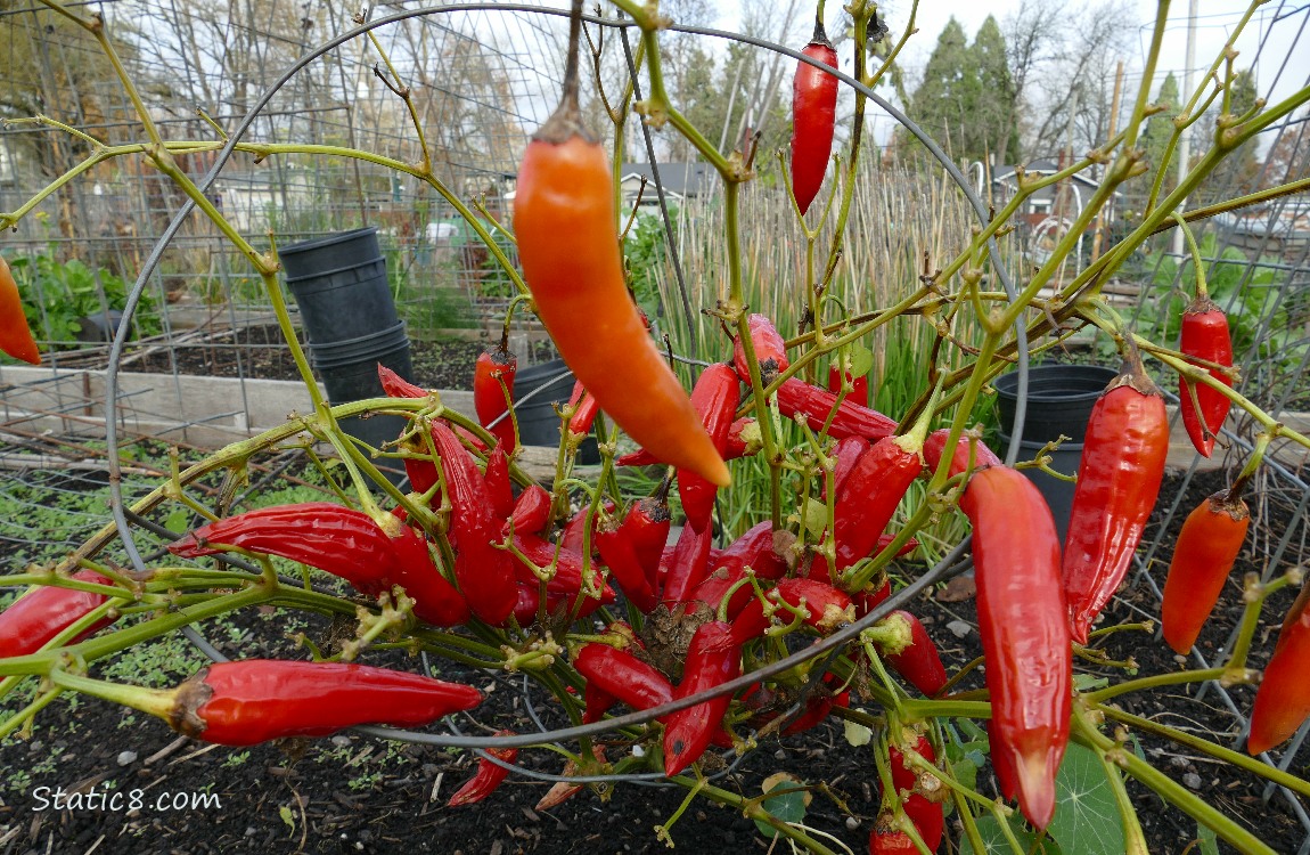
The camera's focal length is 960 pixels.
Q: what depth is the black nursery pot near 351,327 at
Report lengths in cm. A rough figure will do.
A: Somewhere near 151 centimetres.
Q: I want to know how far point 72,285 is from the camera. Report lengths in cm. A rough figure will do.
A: The camera is 209 centimetres from point 72,285.
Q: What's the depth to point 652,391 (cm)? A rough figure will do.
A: About 36 centimetres from the camera.
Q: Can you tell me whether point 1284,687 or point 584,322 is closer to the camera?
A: Closer: point 584,322
